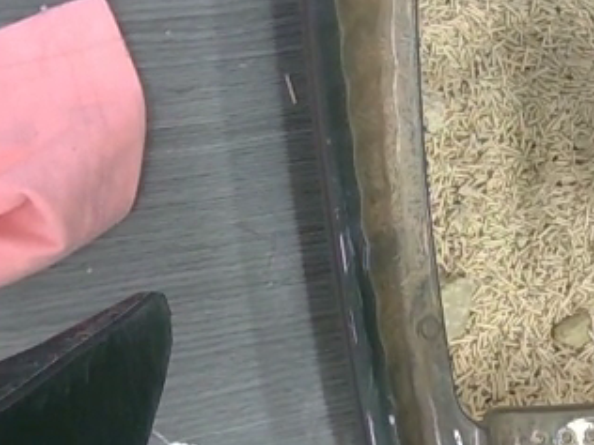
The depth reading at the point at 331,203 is 10.0 inches.
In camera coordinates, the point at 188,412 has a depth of 12.1 inches.
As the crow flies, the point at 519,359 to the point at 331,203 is 4.6 inches.
